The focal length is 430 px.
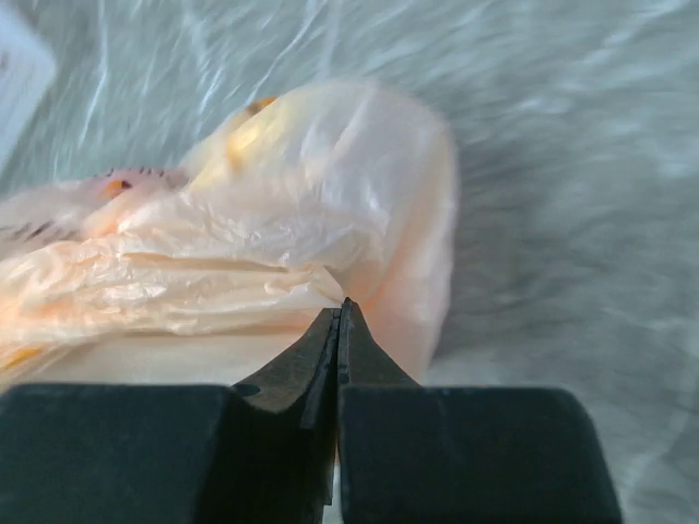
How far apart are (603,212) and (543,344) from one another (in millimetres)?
69

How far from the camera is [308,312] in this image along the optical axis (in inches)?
6.78

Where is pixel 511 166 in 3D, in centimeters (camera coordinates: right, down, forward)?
(8.0, -4.9, 22.4)

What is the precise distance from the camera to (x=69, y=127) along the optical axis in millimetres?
425

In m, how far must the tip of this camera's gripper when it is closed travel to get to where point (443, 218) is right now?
0.075

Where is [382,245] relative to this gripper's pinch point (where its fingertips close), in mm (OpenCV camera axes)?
(16, -25, 34)

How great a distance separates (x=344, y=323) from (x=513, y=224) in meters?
0.134

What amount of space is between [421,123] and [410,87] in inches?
2.82

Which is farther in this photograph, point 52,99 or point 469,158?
point 52,99

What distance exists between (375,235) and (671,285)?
0.433 feet

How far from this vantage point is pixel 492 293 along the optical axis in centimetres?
22.0

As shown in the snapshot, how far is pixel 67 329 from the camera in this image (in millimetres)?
195

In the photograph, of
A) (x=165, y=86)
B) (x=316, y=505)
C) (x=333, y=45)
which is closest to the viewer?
(x=316, y=505)

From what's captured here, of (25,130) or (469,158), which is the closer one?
(469,158)

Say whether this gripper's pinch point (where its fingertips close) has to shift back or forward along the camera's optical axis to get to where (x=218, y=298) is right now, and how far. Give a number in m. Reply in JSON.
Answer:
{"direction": "forward", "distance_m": 0.033}

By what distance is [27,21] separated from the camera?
49.2cm

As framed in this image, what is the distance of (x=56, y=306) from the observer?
7.79 inches

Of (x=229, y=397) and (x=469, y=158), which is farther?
(x=469, y=158)

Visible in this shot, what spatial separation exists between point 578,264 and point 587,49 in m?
0.109

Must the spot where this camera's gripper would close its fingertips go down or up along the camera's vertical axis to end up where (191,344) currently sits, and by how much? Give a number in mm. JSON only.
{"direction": "down", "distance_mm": 20}

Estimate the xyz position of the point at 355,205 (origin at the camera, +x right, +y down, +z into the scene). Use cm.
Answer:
(-0.1, -2.4, 18.7)

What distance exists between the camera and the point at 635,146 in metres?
0.199

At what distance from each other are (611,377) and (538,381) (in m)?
0.031

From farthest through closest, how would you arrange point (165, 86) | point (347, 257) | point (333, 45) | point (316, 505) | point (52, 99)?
1. point (52, 99)
2. point (165, 86)
3. point (333, 45)
4. point (347, 257)
5. point (316, 505)

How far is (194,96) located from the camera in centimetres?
34.3

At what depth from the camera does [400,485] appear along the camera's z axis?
0.097 ft

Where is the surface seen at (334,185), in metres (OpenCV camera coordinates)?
(-0.010, -0.033, 0.191)
